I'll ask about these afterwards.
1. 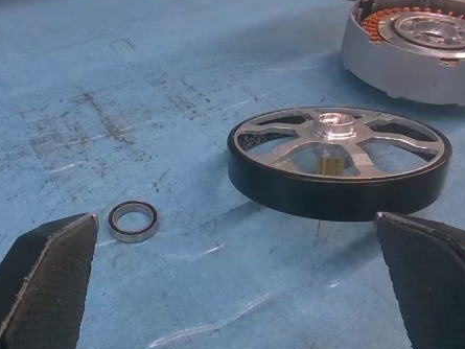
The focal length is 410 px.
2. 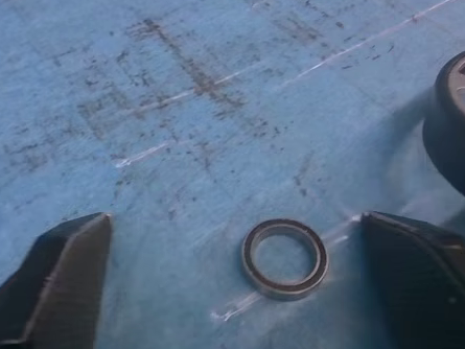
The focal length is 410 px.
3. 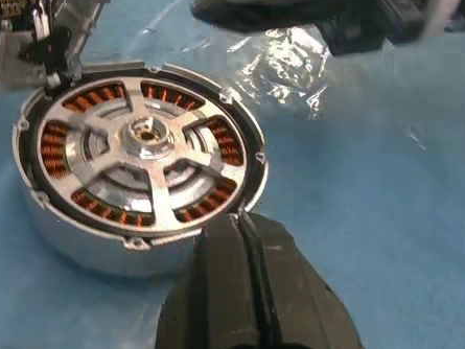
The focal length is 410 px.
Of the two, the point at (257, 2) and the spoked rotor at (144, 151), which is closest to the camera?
The spoked rotor at (144, 151).
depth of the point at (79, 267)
14.6 cm.
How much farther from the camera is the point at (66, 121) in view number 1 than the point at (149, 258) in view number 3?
8.5 cm.
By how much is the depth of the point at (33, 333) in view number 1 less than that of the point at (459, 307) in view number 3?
12.9 cm.
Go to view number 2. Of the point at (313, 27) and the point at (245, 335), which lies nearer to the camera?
The point at (245, 335).
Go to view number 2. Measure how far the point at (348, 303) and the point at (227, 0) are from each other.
12.6 cm.
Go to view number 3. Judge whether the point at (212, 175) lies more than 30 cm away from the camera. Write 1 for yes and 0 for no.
0
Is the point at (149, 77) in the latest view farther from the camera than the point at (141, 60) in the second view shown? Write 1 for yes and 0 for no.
1
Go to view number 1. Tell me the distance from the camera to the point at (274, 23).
31.4 cm.
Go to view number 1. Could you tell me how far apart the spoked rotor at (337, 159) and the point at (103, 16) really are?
24.9 cm.
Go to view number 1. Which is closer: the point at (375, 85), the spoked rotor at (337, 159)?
The spoked rotor at (337, 159).
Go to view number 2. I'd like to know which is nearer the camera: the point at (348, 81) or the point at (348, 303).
The point at (348, 303).
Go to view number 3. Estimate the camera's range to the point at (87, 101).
16.3 cm.
